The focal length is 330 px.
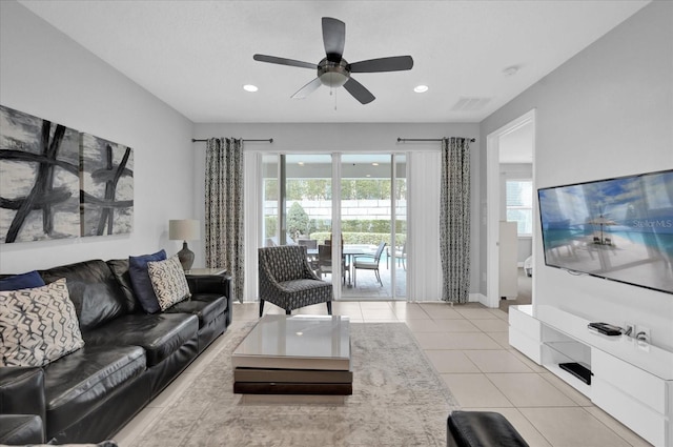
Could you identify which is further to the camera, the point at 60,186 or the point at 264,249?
the point at 264,249

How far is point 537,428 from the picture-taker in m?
2.07

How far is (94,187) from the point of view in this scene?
2986 mm

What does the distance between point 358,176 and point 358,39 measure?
2.63 meters

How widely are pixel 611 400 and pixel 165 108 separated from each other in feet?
17.1

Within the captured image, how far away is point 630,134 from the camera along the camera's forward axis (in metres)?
2.43

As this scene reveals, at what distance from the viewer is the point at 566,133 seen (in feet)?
10.2

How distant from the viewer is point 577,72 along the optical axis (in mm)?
2969

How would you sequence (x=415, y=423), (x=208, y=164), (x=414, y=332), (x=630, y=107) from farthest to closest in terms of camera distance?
(x=208, y=164) > (x=414, y=332) > (x=630, y=107) > (x=415, y=423)

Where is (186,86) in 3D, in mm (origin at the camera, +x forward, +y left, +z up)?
(3717, 1675, 1528)

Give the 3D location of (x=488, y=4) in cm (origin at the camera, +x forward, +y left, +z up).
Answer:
(229, -105, 151)

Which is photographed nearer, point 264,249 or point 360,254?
point 264,249

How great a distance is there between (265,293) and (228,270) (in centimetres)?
111

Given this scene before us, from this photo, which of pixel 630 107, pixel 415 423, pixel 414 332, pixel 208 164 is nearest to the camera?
pixel 415 423

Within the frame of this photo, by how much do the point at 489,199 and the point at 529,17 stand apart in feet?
9.01

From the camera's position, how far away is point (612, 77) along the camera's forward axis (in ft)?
8.52

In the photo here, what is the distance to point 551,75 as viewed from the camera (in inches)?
131

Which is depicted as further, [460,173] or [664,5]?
[460,173]

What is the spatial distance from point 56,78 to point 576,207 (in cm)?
428

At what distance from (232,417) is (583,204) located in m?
3.01

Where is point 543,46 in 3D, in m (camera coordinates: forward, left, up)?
(2.84, -1.76, 1.51)

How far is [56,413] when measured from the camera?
1519mm

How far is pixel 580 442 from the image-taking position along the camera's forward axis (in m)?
1.94
